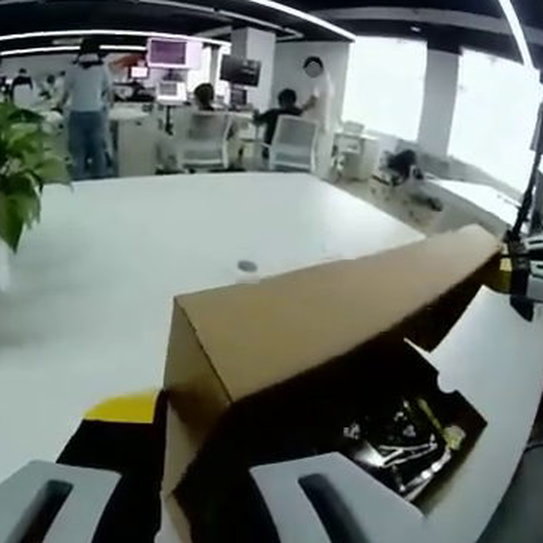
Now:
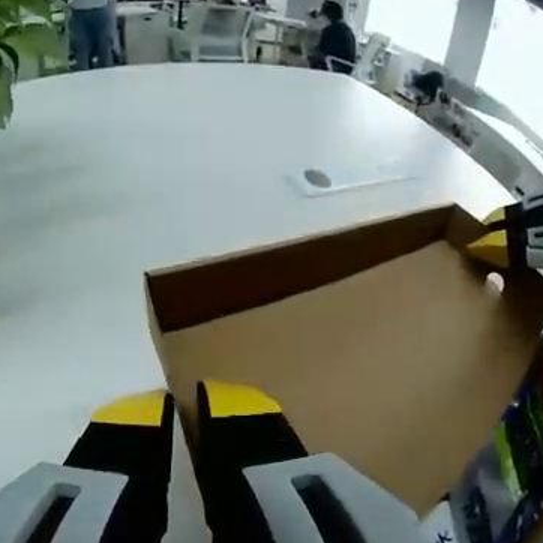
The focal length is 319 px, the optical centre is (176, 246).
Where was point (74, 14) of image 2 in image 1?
[72, 115]
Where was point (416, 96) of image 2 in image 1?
[391, 177]
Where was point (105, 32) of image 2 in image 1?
[100, 136]
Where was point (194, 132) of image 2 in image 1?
[161, 237]
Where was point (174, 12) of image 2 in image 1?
[163, 116]
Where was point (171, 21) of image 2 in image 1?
[160, 124]
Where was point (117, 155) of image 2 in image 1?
[105, 253]
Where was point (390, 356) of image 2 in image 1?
[255, 357]
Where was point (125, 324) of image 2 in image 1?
[105, 352]
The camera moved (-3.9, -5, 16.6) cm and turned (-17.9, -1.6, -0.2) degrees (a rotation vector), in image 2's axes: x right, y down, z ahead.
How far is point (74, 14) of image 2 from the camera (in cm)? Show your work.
Match in image 1: (72, 115)
Lens distortion: too large to triangulate
Depth by eye ≈ 186.8 cm
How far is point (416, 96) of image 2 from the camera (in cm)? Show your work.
Match in image 1: (391, 177)
Lens distortion: too large to triangulate
Depth by eye ≈ 317.9 cm
